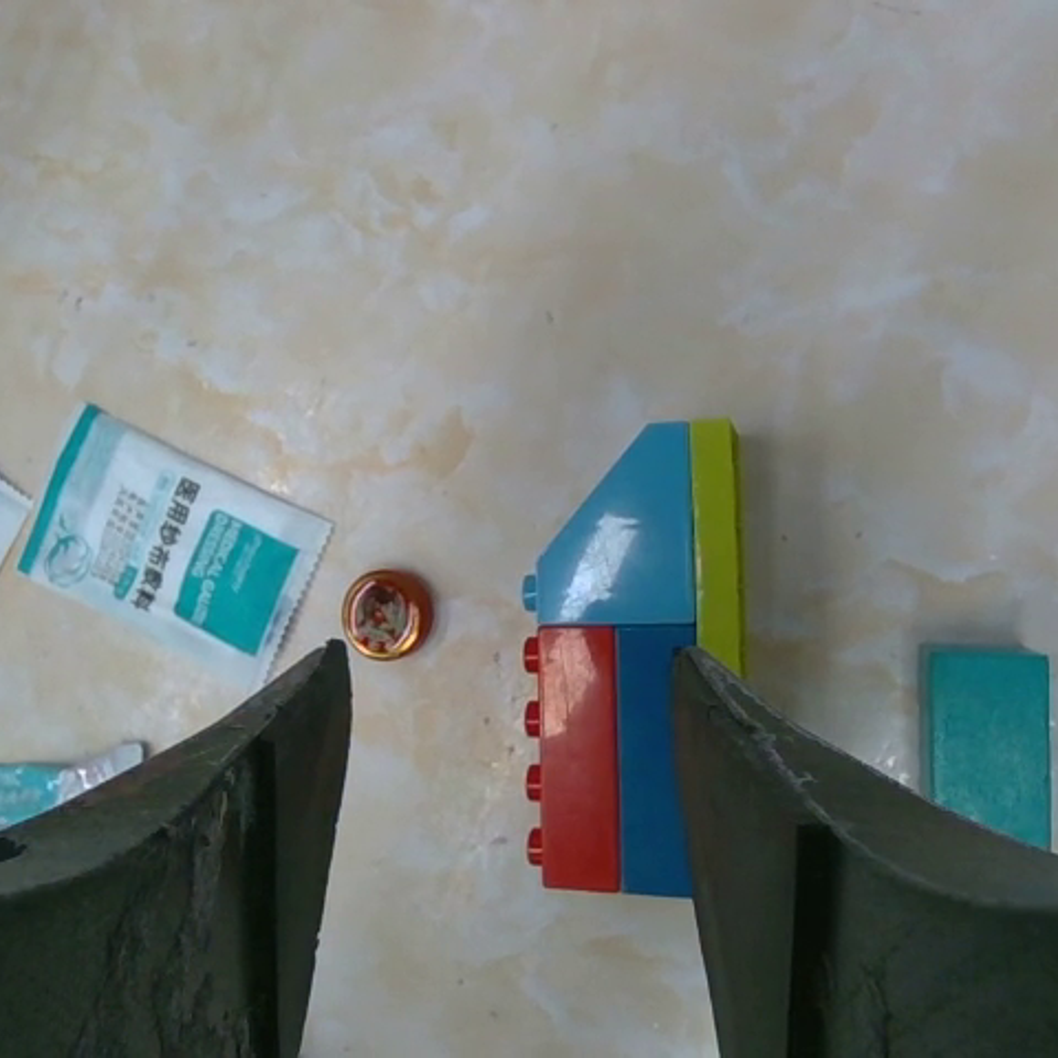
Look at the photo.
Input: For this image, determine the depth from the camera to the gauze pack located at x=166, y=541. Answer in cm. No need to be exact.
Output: 30
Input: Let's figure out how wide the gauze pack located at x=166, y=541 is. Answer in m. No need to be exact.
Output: 0.06
